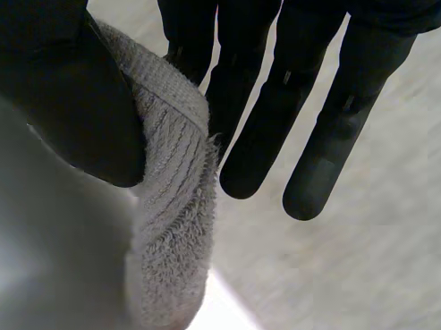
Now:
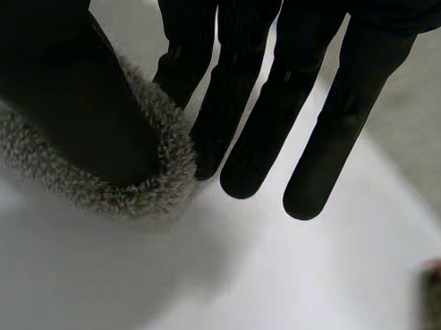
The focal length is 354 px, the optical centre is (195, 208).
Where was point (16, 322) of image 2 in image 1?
out of view
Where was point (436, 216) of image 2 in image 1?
[224, 286]
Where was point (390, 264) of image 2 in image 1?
out of view
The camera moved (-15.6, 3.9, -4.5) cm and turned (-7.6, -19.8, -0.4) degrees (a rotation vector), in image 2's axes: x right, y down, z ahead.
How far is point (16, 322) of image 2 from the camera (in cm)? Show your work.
In image 1: out of view, so can't triangulate
Estimated depth ≈ 11.0 cm
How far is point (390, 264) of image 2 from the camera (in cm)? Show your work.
In image 1: out of view, so can't triangulate
Estimated depth ≈ 32.2 cm
